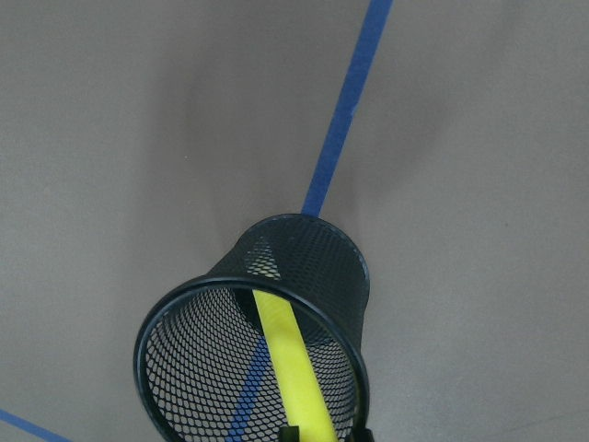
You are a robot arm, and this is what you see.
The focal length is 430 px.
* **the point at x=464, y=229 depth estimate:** 8.5 inches
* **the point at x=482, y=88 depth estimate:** 7.7 inches
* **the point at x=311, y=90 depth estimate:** 8.4 inches
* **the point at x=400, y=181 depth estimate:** 8.5 inches
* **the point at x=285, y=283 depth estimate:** 6.2 inches
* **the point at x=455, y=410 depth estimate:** 9.6 inches
